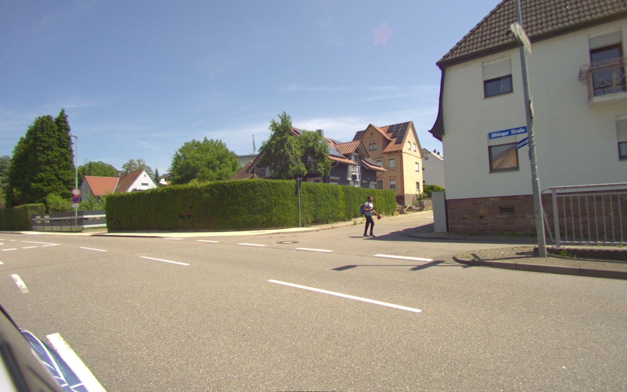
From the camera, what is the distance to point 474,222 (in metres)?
12.8

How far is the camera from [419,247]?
991cm

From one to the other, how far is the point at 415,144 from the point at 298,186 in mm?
38637

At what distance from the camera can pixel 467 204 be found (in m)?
13.0

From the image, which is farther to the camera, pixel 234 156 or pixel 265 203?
pixel 234 156

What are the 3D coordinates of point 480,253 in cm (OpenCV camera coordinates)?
(401, 132, 761)

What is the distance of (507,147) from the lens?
12.7 metres

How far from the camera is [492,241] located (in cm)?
1092

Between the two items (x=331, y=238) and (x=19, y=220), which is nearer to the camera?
(x=331, y=238)

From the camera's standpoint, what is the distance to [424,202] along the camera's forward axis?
158 ft

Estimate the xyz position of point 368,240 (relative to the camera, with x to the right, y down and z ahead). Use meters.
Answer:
(2.31, 1.73, 12.64)

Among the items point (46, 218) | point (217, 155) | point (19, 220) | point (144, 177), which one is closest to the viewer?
point (46, 218)

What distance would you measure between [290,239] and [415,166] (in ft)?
145

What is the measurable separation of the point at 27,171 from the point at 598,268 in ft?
170

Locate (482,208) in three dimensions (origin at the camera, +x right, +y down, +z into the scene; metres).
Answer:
(6.74, 0.52, 12.64)

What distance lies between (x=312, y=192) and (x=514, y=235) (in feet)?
42.3

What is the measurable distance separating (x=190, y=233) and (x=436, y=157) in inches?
2459

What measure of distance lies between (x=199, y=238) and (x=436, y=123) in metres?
11.6

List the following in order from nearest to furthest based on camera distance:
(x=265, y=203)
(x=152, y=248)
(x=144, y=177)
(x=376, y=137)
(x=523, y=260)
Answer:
1. (x=523, y=260)
2. (x=152, y=248)
3. (x=265, y=203)
4. (x=376, y=137)
5. (x=144, y=177)

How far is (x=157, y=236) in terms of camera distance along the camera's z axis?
17.6 meters

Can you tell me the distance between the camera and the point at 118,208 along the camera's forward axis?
75.9 ft

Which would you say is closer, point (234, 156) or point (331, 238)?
point (331, 238)

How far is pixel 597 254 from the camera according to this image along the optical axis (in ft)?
21.4
